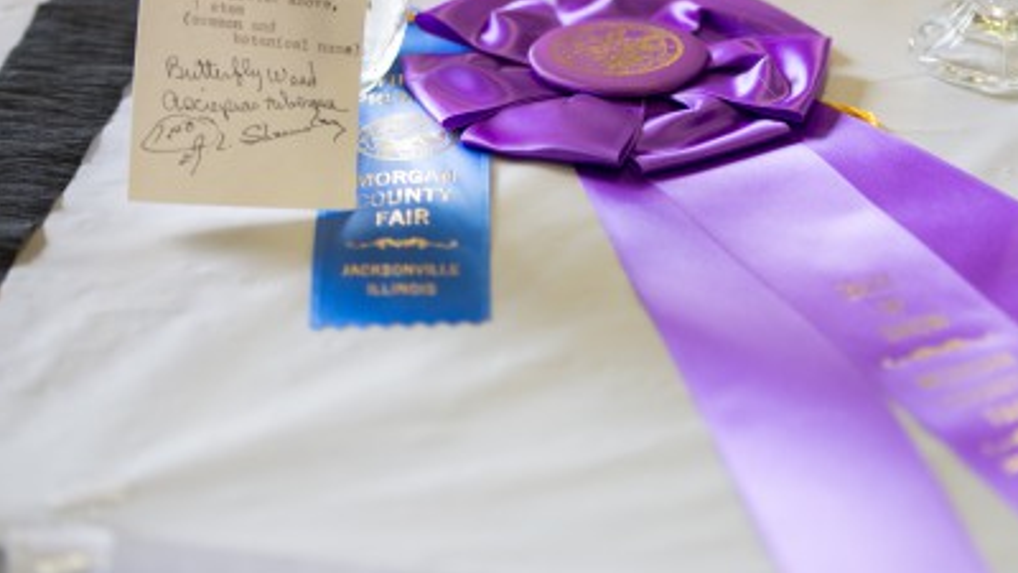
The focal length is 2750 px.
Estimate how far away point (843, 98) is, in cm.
76.9
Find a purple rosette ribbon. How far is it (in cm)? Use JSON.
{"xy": [619, 72], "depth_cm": 75.1}
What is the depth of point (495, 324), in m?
0.67
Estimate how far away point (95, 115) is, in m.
0.75
